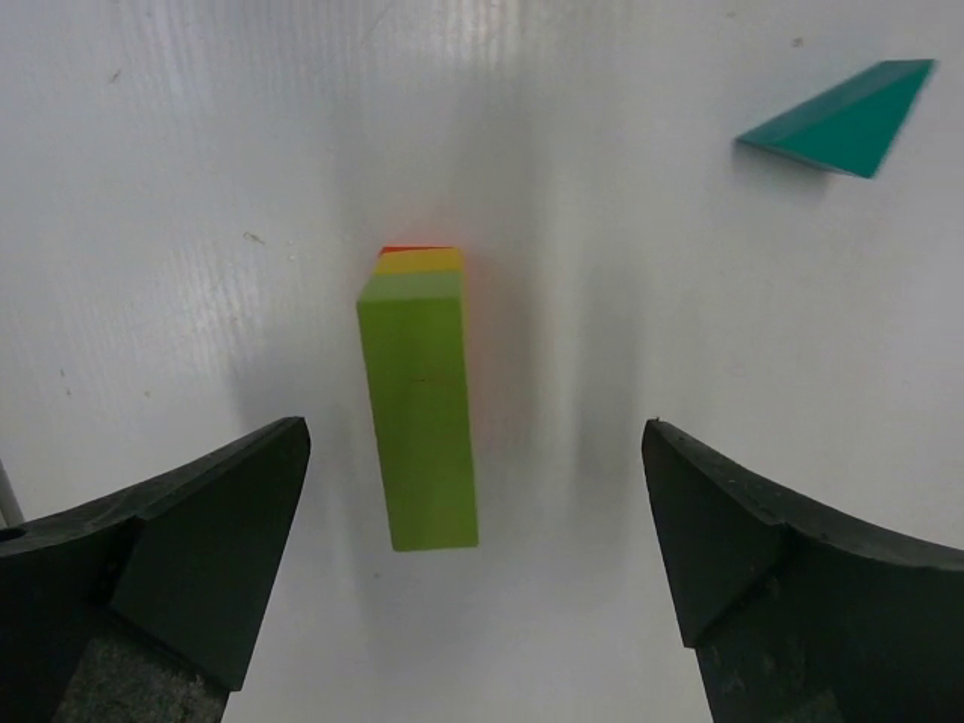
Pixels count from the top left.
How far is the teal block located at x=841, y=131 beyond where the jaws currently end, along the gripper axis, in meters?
About 0.072 m
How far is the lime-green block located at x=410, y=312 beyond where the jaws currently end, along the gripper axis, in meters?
About 0.015 m
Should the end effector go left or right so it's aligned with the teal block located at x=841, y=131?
Right
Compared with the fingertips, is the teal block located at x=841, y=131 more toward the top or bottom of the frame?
Top
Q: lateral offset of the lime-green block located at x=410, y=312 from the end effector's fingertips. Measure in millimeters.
14 mm to the left
